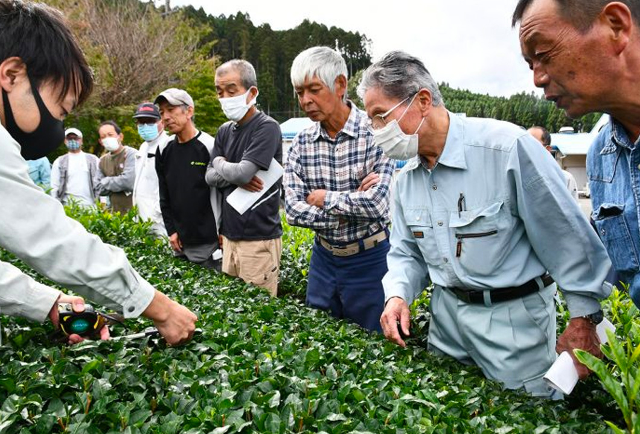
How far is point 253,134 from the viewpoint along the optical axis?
4930mm

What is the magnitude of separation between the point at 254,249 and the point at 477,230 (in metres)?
2.56

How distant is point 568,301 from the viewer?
2439mm

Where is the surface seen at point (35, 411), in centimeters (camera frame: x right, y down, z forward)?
(-81, 56, 170)

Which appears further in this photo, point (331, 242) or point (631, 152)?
point (331, 242)

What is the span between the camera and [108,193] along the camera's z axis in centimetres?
846

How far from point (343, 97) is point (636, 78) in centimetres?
241

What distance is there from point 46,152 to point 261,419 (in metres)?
1.33

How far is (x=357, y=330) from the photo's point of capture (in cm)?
309

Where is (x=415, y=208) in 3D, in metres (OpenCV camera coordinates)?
(0.46, -0.04, 2.86)

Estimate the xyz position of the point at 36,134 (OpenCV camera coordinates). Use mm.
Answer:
(-997, -292, 2084)

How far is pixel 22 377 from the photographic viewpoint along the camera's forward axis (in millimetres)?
1886

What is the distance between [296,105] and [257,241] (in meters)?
68.6

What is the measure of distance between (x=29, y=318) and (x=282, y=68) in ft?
234

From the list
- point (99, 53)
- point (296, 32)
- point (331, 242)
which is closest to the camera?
point (331, 242)

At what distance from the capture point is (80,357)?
2104mm

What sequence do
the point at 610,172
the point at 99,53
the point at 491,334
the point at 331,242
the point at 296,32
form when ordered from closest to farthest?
1. the point at 610,172
2. the point at 491,334
3. the point at 331,242
4. the point at 99,53
5. the point at 296,32

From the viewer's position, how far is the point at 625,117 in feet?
6.68

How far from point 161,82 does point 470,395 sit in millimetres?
25522

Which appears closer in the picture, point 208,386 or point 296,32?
point 208,386

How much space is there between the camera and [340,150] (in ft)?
13.2

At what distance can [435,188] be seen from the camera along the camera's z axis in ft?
9.16

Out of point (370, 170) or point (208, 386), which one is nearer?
point (208, 386)
